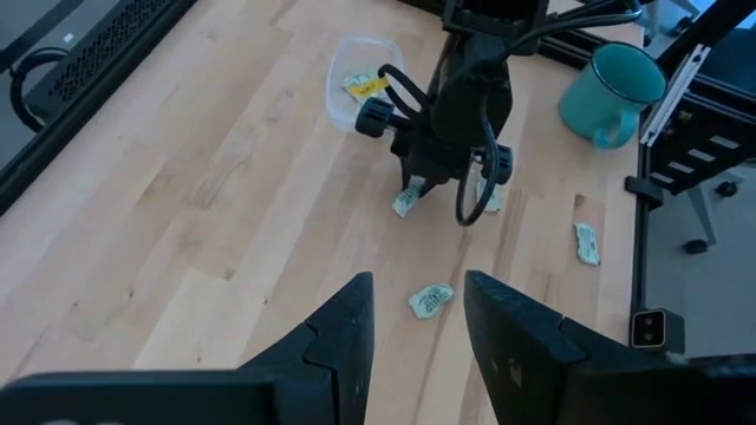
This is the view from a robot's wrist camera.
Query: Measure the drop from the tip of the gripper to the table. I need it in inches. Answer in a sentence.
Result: The tool tip's height over the table is 12.7 inches.
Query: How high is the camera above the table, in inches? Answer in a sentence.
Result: The camera is 16.8 inches above the table.
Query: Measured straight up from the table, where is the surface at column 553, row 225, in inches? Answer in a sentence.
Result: The surface at column 553, row 225 is 0.0 inches above the table.
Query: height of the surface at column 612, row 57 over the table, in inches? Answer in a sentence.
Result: Relative to the table, the height of the surface at column 612, row 57 is 3.4 inches.
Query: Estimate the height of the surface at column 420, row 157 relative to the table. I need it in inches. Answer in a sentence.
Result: The surface at column 420, row 157 is 4.4 inches above the table.
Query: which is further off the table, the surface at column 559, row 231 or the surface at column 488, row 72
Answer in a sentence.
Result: Of the surface at column 559, row 231 and the surface at column 488, row 72, the surface at column 488, row 72 is higher.
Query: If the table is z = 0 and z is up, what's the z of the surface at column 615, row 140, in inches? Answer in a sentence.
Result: Measured up from the table, the surface at column 615, row 140 is at 1.8 inches.
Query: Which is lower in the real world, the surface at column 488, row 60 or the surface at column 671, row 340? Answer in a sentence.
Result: The one that's lower is the surface at column 671, row 340.
